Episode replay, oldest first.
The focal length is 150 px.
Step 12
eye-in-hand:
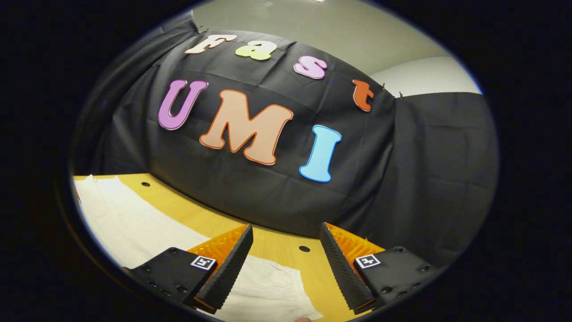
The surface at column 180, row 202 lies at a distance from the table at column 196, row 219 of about 178 mm.
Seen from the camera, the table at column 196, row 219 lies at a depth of 476 mm.
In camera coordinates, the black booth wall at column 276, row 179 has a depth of 613 mm.
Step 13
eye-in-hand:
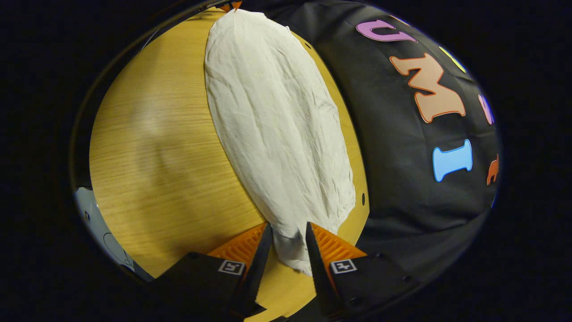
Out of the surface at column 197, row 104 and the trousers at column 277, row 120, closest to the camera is the surface at column 197, row 104.
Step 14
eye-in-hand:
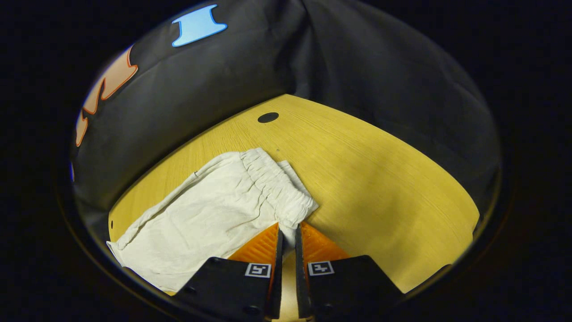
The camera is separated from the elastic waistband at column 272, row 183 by 170 mm.
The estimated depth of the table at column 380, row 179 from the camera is 170 mm.
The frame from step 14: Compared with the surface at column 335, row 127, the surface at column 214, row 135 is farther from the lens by 85 mm.
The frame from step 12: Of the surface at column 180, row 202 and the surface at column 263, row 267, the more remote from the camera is the surface at column 180, row 202.
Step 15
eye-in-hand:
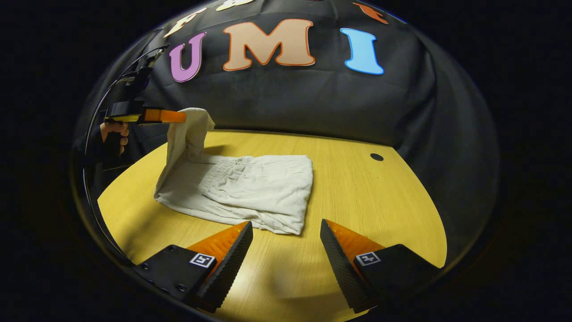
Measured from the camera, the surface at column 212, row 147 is 548 mm away.
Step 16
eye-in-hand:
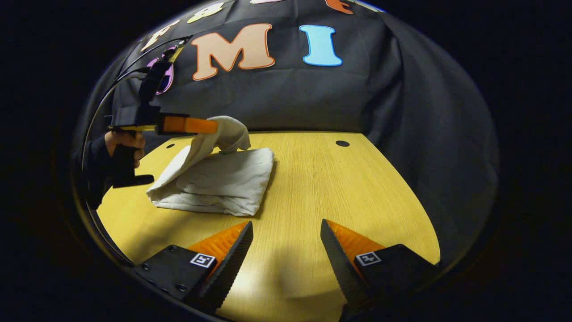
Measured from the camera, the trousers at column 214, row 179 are 298 mm away.
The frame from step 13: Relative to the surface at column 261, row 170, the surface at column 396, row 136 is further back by 337 mm.
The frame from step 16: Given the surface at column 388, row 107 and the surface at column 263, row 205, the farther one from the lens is the surface at column 388, row 107.
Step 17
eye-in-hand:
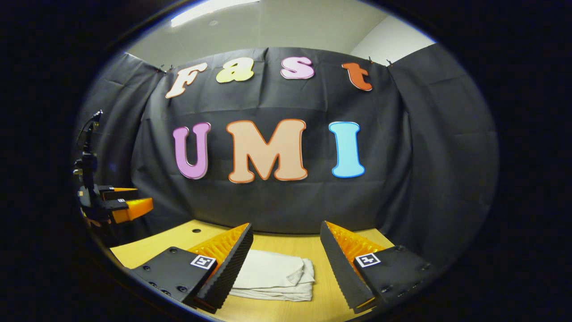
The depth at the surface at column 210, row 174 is 680 mm.
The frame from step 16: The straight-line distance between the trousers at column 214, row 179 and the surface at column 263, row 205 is 133 mm.
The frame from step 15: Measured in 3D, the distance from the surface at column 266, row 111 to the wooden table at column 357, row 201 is 528 mm.
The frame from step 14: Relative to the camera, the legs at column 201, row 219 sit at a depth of 155 mm.
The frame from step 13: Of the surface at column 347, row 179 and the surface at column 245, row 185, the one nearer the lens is the surface at column 245, row 185.
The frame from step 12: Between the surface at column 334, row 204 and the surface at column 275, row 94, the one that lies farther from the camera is the surface at column 334, row 204.
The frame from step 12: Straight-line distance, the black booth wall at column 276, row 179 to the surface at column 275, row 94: 430 mm.
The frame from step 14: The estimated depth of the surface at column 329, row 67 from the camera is 504 mm.
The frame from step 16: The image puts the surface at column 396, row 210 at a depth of 221 mm.
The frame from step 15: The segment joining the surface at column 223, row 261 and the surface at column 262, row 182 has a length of 243 mm.
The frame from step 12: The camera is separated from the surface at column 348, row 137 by 686 mm.
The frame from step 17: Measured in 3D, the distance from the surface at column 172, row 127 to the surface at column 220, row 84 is 430 mm.
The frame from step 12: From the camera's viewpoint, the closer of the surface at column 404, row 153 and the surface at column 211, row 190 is the surface at column 211, row 190.
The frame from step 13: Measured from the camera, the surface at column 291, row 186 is 164 mm away.
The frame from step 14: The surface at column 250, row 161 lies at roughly 204 mm from the camera.
